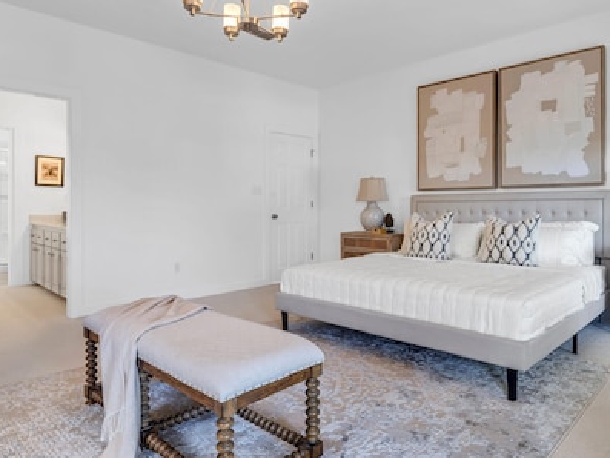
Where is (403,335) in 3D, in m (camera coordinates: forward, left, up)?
(3.00, -0.67, -0.71)

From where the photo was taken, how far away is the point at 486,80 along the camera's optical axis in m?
4.62

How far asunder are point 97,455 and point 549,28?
16.0 feet

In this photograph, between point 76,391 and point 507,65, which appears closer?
point 76,391

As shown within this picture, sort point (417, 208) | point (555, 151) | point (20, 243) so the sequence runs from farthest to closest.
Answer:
point (20, 243) > point (417, 208) > point (555, 151)

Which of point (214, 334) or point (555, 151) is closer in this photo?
point (214, 334)

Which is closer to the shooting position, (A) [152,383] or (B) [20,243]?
(A) [152,383]

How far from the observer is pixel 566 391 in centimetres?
259

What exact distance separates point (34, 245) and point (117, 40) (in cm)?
310

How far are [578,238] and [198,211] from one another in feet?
13.1

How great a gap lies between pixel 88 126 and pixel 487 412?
13.9ft

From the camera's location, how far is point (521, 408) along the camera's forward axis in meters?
2.40

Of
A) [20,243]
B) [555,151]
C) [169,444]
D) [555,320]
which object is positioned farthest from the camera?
[20,243]

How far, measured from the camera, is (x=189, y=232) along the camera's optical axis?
212 inches

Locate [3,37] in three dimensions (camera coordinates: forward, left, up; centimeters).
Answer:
(404, 258, 167)

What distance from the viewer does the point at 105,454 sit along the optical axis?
204 cm

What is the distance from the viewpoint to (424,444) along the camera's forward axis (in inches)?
82.2

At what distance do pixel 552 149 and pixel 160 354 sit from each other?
13.0 ft

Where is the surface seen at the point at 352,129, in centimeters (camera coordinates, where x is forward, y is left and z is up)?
(617, -68, 139)

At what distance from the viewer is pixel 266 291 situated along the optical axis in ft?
18.7

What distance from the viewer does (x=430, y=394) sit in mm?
2625

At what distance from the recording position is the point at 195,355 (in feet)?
6.09

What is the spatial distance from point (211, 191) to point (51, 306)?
81.4 inches
